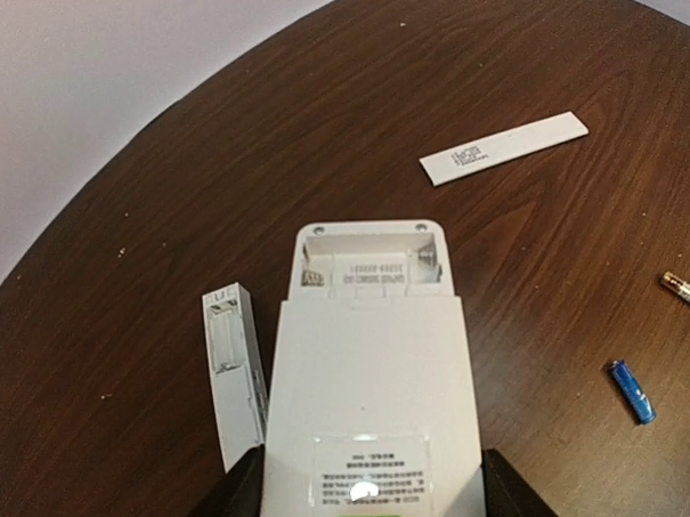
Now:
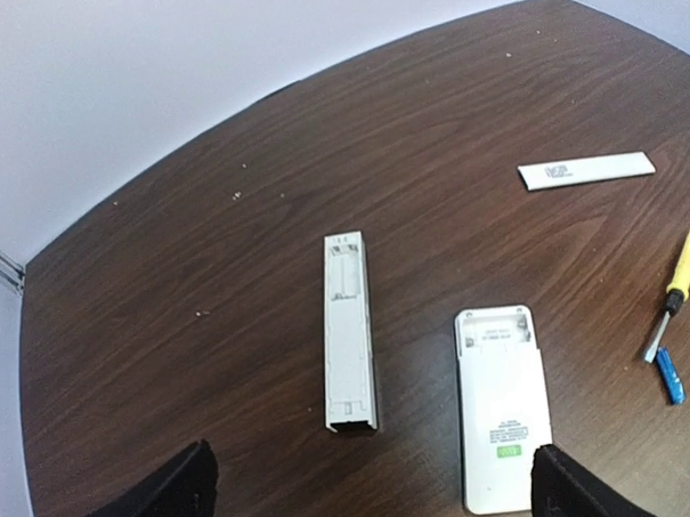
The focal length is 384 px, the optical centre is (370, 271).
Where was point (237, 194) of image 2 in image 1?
[122, 250]
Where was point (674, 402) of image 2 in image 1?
[643, 421]
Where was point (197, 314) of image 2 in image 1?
[102, 397]
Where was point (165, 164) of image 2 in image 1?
[58, 225]
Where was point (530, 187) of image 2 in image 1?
[436, 182]
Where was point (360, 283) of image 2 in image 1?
[244, 347]
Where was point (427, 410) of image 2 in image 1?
hidden
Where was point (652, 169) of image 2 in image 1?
[585, 130]
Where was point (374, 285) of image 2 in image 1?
[266, 341]
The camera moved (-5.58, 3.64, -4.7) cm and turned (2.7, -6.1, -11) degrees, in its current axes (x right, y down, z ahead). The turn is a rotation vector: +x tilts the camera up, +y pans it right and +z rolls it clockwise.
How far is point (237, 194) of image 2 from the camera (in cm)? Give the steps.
Match in image 1: (122, 250)
Lens distortion: too large to triangulate
Estimated depth ≈ 39.3 cm
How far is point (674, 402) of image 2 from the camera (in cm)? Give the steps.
Match in image 1: (643, 421)
Lens distortion: too large to triangulate
Estimated depth ≈ 20.1 cm
